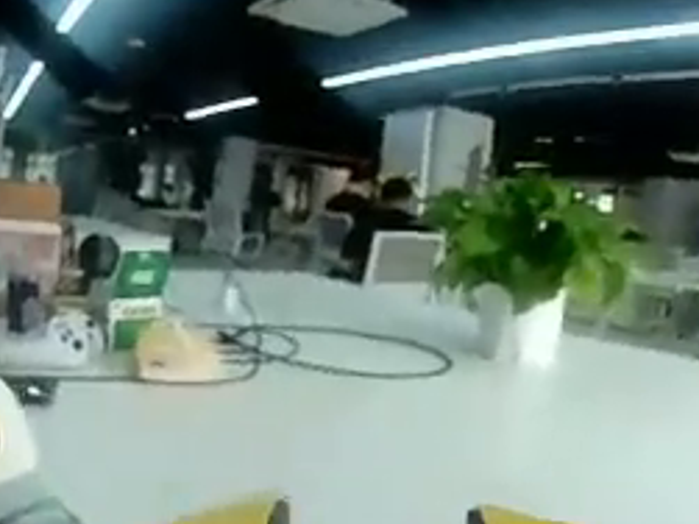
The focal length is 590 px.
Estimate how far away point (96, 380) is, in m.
0.614
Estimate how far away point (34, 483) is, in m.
0.217
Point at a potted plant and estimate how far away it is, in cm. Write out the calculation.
Pixel: (530, 243)
Endpoints: (455, 287), (626, 249)
Size in pixels = sqrt((626 - 455)**2 + (287 - 249)**2) = 175 px
Physical size ~ 27.9 cm
Depth = focal length * physical size / size in pixels = 590 * 27.9 / 175 = 94.1 cm
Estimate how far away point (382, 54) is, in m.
4.818
